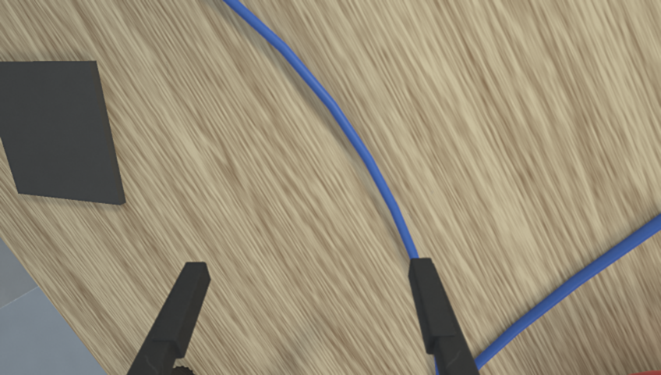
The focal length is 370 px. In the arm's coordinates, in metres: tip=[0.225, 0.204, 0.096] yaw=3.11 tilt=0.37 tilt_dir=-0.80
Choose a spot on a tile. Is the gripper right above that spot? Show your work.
Tile: at (58, 132)
Where the gripper would land: (344, 210)
Offset right in the picture ≈ -0.181 m
Offset up in the picture ≈ 0.037 m
Picture right, in the arm's axes = (cos(yaw), sin(yaw)) = (cos(3.11), sin(3.11)) = (-1.000, 0.032)
Picture up, in the arm's axes = (-sin(yaw), cos(yaw)) = (-0.032, -1.000)
Move = offset right × picture right + offset up × picture up = -0.181 × (-1.000, 0.032) + 0.037 × (-0.032, -1.000) = (0.180, -0.043) m
Goal = tip + move = (0.225, 0.204) + (0.180, -0.043) = (0.405, 0.161) m
Length of the move = √(0.180² + (-0.043)²) = 0.185 m
Lined up (within 0.02 m)? 0.185 ≥ 0.02, so no
